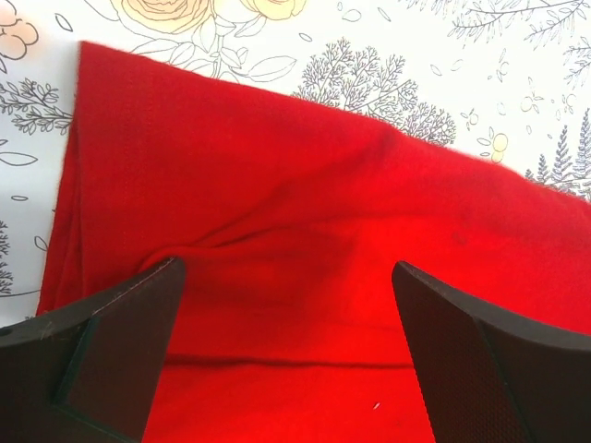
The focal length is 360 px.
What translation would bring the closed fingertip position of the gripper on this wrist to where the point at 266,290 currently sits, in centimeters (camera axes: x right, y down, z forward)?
(-0.9, 1.3, 2.0)

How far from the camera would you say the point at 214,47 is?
0.133m

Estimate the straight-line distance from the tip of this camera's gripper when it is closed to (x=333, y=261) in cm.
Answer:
3.7

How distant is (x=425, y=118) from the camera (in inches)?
6.81

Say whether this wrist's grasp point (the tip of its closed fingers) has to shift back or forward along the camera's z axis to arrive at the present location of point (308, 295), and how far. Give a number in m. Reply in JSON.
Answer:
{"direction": "forward", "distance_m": 0.029}

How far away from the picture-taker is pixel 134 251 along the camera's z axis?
0.142 meters

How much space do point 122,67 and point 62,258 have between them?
0.245 ft

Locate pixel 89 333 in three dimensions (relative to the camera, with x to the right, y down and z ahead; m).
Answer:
(-0.045, 0.025, 0.082)

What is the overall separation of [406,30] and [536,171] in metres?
0.121

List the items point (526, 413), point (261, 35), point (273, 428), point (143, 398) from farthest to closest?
1. point (273, 428)
2. point (261, 35)
3. point (143, 398)
4. point (526, 413)

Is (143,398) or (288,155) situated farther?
(288,155)

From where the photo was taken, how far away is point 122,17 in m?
0.121

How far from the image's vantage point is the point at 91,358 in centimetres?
8.3

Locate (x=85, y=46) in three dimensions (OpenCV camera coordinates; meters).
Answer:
(-0.067, -0.059, 0.118)

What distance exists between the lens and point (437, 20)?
15.9 centimetres

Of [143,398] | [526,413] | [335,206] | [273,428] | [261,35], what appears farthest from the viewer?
[273,428]

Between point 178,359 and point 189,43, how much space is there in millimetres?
133

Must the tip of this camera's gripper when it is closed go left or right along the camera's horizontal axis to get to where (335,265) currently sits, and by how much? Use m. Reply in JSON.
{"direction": "right", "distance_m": 0.025}

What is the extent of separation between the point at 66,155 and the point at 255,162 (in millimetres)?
68

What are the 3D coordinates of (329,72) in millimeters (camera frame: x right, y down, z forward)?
(17, -64, 150)

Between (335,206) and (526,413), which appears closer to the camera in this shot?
(526,413)

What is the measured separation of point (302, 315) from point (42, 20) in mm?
155

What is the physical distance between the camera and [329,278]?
0.179m

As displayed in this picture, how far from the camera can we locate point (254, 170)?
14.9 cm

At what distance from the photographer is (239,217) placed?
154 mm

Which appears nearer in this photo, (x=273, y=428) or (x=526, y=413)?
(x=526, y=413)

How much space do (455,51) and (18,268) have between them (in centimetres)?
20.6
